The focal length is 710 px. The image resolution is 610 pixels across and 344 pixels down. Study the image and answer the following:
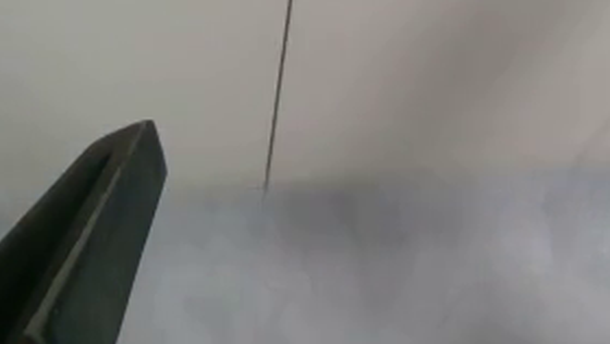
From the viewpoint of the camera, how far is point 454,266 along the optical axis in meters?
0.911

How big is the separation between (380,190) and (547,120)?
0.256 meters

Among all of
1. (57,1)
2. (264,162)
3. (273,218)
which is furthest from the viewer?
(273,218)

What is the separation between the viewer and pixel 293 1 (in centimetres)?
53.3

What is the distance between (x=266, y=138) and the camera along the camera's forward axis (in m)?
0.702

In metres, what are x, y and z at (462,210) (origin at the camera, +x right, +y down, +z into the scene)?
(0.214, 0.051, 0.942)

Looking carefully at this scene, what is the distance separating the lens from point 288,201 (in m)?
0.911

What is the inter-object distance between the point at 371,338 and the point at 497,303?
17.7 cm

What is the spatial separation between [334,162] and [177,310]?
0.858 feet

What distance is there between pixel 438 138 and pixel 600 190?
14.28 inches

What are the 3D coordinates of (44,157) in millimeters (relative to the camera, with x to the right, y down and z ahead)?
(-236, -13, 667)

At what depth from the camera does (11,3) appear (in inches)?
19.47

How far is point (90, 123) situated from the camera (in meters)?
0.629

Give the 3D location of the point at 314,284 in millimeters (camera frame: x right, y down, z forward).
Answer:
(13, 138, 877)

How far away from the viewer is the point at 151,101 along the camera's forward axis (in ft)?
2.027

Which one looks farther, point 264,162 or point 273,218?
point 273,218

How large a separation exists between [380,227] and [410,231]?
1.63 inches

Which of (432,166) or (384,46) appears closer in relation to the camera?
(384,46)

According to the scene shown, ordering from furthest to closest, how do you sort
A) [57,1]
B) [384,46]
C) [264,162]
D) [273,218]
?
[273,218], [264,162], [384,46], [57,1]

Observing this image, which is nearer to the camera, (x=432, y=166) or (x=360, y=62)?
(x=360, y=62)

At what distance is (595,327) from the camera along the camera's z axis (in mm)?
901

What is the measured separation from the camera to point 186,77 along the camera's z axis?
594 mm

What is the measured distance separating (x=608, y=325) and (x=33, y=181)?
721mm
